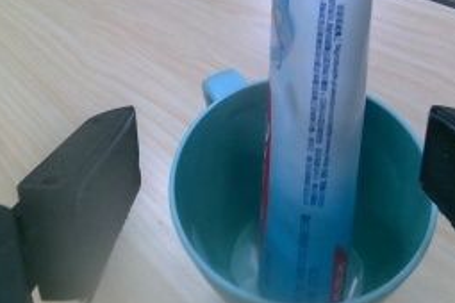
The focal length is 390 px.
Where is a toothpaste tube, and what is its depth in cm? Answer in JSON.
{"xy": [320, 70], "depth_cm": 10.9}
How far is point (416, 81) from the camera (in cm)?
28.5
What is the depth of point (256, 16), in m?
0.354
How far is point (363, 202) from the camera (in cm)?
17.5
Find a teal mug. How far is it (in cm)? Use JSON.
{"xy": [206, 193], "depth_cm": 16.4}
